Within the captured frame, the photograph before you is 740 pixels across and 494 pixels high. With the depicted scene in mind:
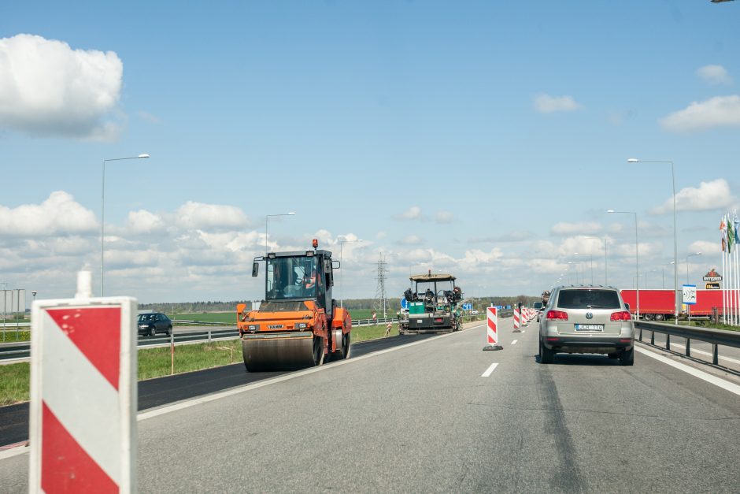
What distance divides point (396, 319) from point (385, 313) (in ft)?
17.0

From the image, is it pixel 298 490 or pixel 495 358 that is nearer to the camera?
pixel 298 490

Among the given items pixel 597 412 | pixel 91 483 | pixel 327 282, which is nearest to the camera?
pixel 91 483

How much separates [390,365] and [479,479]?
10.9 metres

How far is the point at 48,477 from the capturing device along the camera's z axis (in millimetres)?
2979

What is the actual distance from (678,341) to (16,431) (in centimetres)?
2811

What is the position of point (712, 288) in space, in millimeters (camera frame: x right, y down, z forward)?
(33682, 4099, 70812)

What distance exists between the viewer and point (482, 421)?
8.30 meters

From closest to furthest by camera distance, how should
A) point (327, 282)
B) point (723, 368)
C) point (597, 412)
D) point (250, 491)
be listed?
point (250, 491) < point (597, 412) < point (723, 368) < point (327, 282)

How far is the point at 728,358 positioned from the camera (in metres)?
19.7

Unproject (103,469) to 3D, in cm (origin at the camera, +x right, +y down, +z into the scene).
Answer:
(-111, 92, 300)

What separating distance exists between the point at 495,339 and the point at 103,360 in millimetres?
19784

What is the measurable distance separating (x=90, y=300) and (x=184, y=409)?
23.5 feet

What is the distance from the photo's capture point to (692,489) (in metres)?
5.40

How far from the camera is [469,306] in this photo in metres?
69.1

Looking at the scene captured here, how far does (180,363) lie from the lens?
2198cm

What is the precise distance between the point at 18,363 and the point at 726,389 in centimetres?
1793

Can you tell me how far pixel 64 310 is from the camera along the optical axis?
3004 mm

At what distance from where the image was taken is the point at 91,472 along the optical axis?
3.00m

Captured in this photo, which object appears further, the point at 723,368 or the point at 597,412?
the point at 723,368

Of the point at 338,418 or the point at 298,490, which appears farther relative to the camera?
the point at 338,418

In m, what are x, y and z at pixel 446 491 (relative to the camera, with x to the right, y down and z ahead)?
(0.56, 1.79, 5.27)

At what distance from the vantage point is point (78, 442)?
301cm
